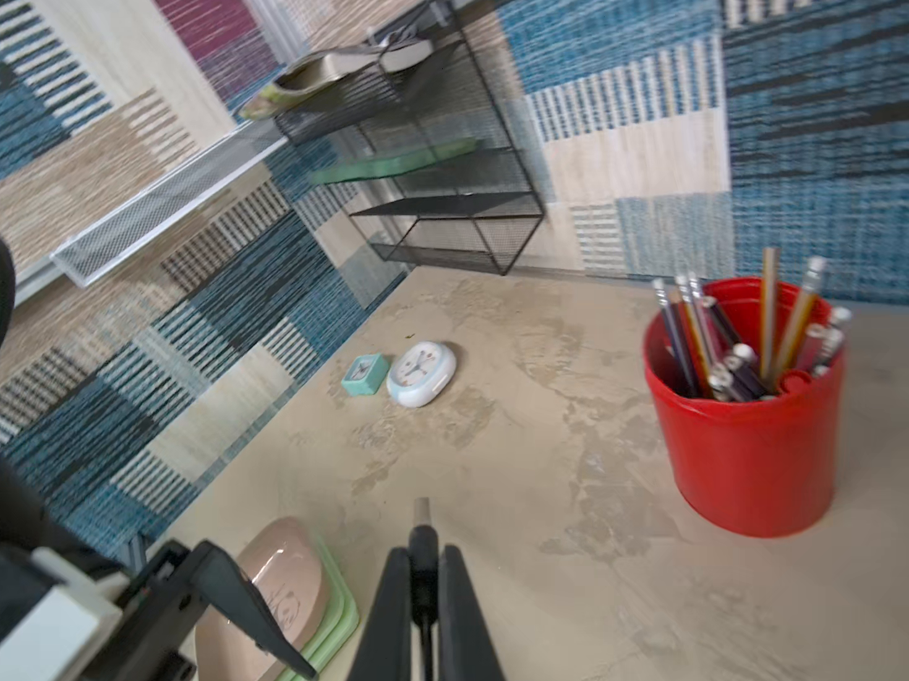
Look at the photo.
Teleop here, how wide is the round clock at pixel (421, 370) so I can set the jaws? I'd estimate 4.1 inches.
